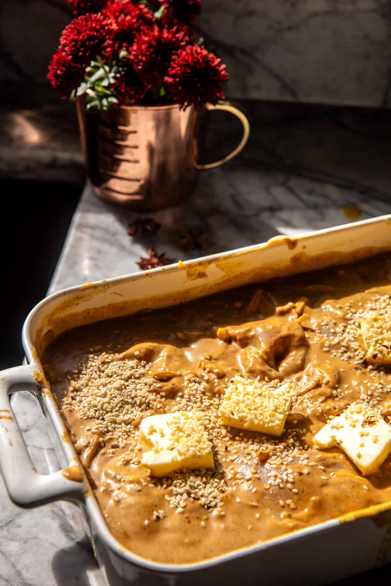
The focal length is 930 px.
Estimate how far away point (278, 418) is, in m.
0.54
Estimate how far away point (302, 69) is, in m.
0.81
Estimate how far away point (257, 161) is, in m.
0.78
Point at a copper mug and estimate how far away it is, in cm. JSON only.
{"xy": [148, 152], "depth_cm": 66.6}
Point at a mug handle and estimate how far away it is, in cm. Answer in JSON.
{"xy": [244, 136], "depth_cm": 70.8}
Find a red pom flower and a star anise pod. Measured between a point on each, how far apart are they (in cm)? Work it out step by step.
Red pom flower: at (195, 76), depth ≈ 62.1 cm
Star anise pod: at (154, 260), depth ≈ 66.7 cm
Gap across the image ≈ 12.4 cm
Depth gap = 66.7 - 62.1 = 4.6 cm
Distance = √(gap across the image² + depth gap²) = √(12.4² + 4.6²) = 13.2 cm
